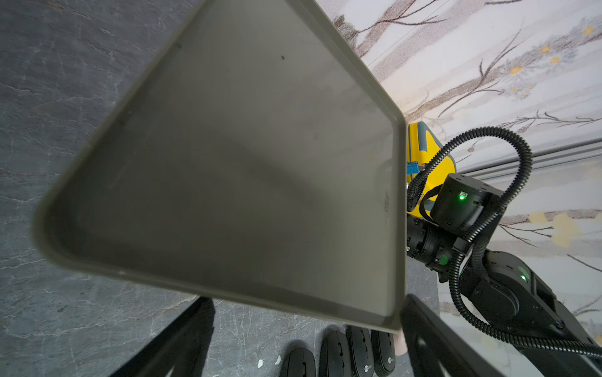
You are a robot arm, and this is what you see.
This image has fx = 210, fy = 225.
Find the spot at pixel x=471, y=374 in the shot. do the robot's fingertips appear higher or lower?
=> higher
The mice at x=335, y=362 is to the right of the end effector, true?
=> yes
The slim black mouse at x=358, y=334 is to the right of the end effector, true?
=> yes
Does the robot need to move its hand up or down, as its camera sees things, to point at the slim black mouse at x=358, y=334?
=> down
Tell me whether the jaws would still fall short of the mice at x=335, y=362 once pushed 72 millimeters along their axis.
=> yes
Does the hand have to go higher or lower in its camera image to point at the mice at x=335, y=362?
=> down
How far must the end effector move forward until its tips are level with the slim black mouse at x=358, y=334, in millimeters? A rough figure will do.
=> roughly 176 millimeters
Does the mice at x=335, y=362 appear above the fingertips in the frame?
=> no
